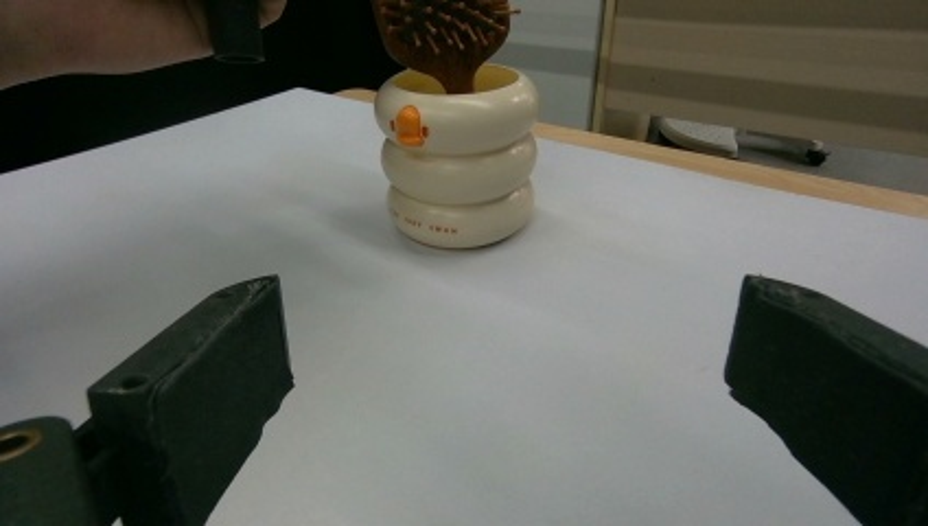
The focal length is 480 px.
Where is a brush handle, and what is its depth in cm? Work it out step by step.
Position in the image: (230, 42)
Endpoints: (212, 34), (260, 28)
Span in the image = sqrt((260 - 212)^2 + (34 - 28)^2) = 48 px
Real span: about 2.2 cm
Depth = focal length * real span / span in the image = 480 * 2.2 / 48 = 22.0 cm
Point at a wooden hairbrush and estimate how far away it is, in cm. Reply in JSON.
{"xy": [443, 36], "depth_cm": 27.0}
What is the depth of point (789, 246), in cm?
30.4
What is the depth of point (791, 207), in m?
0.346
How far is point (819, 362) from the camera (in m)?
0.073
